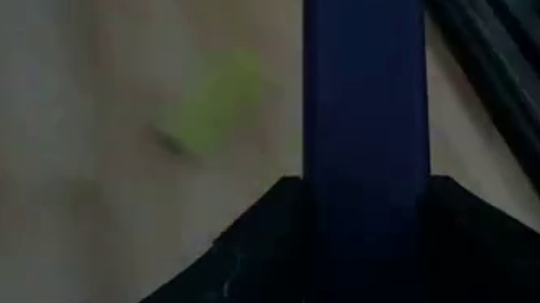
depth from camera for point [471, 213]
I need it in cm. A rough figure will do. around 9 cm
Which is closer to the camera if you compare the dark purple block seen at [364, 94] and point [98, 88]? the dark purple block seen at [364, 94]
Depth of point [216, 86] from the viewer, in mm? around 320 mm
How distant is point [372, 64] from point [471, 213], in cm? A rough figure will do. around 3 cm
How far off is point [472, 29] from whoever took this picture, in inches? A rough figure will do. around 14 in
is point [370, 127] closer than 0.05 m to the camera no
